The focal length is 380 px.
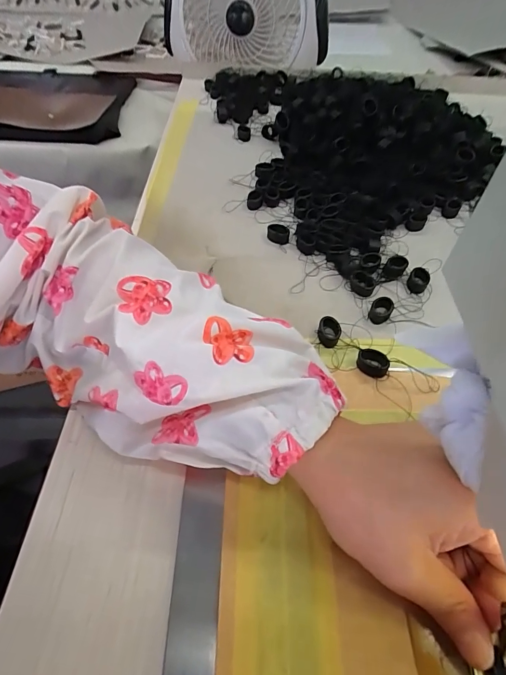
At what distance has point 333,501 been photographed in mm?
163

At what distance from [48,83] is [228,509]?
0.870 meters

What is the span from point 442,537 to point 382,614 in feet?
0.169

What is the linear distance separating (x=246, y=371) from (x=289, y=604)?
10.7cm

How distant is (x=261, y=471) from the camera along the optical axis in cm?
17.7

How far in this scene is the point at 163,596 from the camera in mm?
177

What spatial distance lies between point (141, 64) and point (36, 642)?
983mm

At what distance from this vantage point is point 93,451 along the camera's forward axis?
0.220 metres

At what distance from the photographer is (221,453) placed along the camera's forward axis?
174 millimetres

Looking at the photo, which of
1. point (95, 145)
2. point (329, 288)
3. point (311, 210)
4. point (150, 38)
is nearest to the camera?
point (329, 288)

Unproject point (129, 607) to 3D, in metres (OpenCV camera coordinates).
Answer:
(-0.056, 0.122, 0.173)

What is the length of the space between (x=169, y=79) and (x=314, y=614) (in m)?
0.871

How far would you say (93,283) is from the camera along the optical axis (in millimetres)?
204

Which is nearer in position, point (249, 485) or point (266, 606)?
point (266, 606)

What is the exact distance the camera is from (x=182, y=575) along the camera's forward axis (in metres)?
0.182

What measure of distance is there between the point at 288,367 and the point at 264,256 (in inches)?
6.21

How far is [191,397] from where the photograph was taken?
0.169m

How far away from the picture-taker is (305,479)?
0.557 feet

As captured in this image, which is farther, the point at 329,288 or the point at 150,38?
the point at 150,38

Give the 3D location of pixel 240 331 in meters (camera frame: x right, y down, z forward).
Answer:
(-0.006, -0.003, 0.192)

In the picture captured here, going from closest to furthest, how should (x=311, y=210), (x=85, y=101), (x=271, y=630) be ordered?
(x=271, y=630)
(x=311, y=210)
(x=85, y=101)

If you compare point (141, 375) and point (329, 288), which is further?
point (329, 288)

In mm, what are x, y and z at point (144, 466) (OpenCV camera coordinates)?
(-61, 73, 215)
